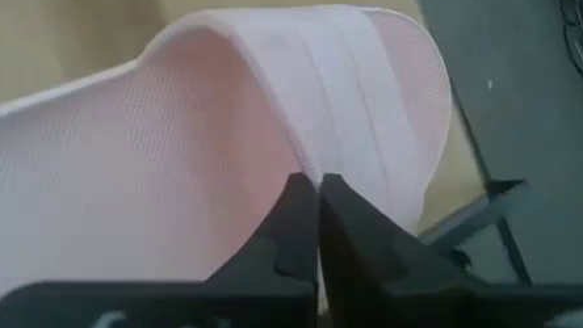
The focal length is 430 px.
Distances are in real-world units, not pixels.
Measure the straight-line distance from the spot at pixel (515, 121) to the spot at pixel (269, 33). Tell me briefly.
They're about 2.19 metres apart.
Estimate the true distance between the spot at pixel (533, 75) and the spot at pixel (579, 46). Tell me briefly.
0.53 metres
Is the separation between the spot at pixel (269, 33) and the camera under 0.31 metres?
Yes
